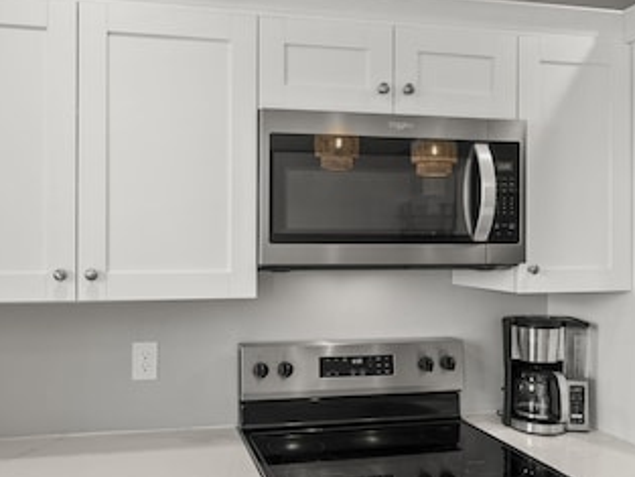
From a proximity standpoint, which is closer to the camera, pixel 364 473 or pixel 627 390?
pixel 364 473

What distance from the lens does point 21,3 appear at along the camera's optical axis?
5.34ft

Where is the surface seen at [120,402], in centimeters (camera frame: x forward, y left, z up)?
(203, 60, -50)

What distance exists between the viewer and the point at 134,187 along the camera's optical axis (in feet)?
5.64

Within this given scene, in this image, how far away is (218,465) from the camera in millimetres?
1802

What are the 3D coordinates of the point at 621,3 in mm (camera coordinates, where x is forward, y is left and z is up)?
(2580, -1083, 845)

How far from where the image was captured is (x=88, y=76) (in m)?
1.68

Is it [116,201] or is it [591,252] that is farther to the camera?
[591,252]

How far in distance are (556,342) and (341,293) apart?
2.22 ft

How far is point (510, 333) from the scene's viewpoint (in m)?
2.27

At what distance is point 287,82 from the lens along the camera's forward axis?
6.04ft

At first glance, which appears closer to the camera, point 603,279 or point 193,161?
point 193,161

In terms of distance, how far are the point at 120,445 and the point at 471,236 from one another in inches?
45.9

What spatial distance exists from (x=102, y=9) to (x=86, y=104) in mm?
245

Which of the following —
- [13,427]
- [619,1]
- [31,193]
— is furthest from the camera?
[619,1]

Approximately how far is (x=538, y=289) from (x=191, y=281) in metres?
1.01

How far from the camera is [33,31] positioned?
5.37ft

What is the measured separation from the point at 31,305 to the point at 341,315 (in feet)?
3.16

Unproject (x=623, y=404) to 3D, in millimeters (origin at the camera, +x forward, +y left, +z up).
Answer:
(2151, -913, -501)

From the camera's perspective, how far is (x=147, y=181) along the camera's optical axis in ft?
5.67

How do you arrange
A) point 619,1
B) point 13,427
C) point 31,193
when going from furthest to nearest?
point 619,1, point 13,427, point 31,193

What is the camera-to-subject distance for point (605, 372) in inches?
87.9

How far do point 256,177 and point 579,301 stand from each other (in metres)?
1.22
